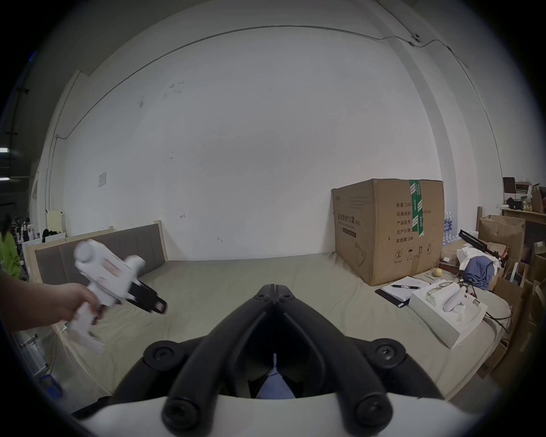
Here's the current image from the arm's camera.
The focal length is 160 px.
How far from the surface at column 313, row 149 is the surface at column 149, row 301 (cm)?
131.8 cm or so.
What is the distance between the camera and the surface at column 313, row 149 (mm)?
Somewhere near 1183 mm.
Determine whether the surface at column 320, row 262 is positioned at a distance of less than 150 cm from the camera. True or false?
True
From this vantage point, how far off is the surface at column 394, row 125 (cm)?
Approximately 111.9 cm.
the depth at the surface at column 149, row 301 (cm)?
Depth: 24.8 cm.
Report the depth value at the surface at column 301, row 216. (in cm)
Looks like 123.4 cm.
